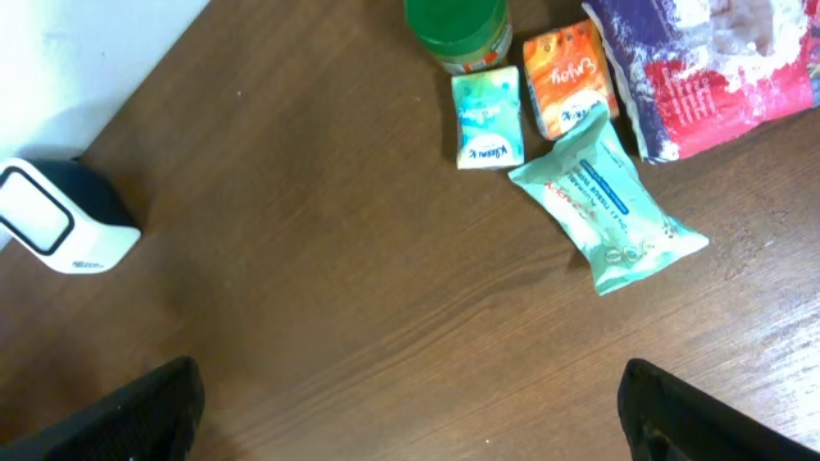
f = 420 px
How far past the fingertips, in the pointing direction, is the packet located at 582,181?
(A) 5.3 centimeters
(B) 21.1 centimeters
(C) 10.6 centimeters
Answer: B
I want to touch the green-lidded jar located at 463,27. How should I move, in my own frame?
(A) 3.5 centimeters left, then 7.9 centimeters up, then 22.8 centimeters forward
(B) 3.5 centimeters right, then 7.9 centimeters down, then 22.8 centimeters forward
(C) 3.5 centimeters right, then 7.9 centimeters up, then 22.8 centimeters forward
(D) 3.5 centimeters left, then 7.9 centimeters down, then 22.8 centimeters forward
Answer: C
The packet located at 582,181 sits on which side of the fingers, left or right?
(A) right
(B) left
Answer: A
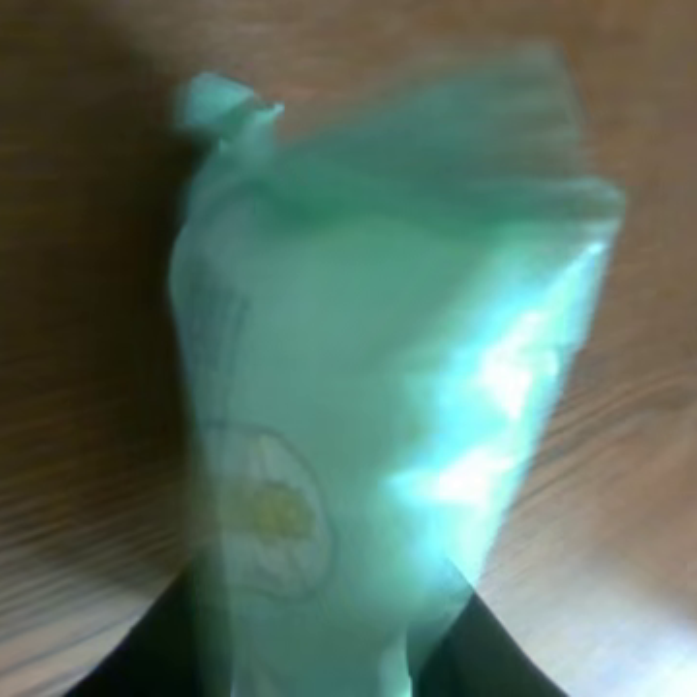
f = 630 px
How far past the fingertips, in the pointing direction, is the pale green pouch located at 318,221?
(A) 2.1 centimeters
(B) 4.1 centimeters
(C) 7.8 centimeters
Answer: A
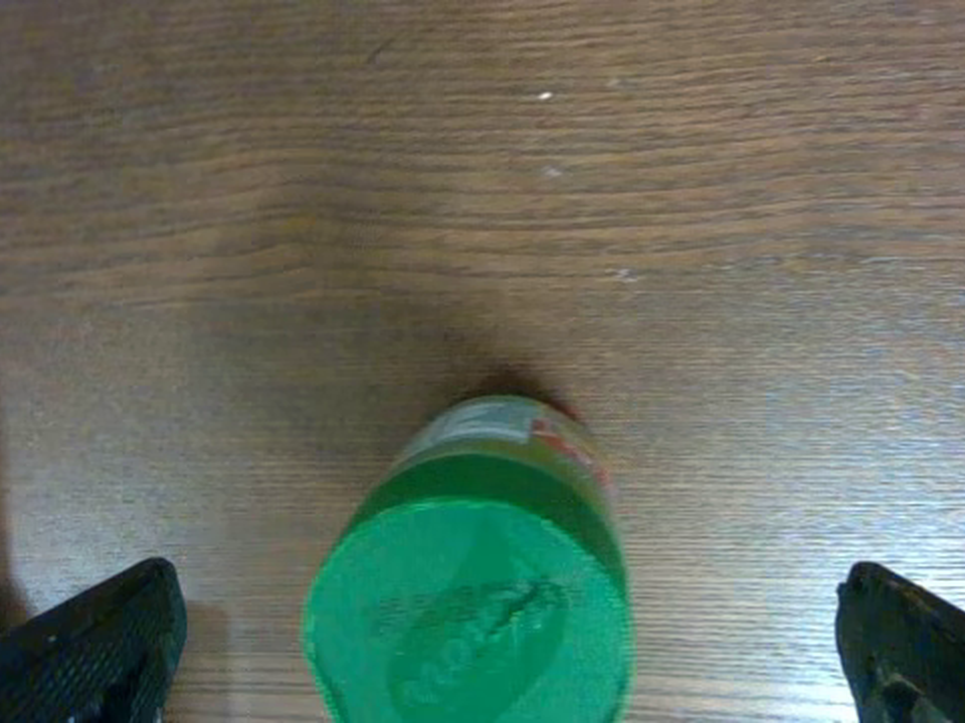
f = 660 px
How far past the fingertips, in the pointing direction, is the green-lidded jar located at 471,631?
Answer: 1.9 centimeters
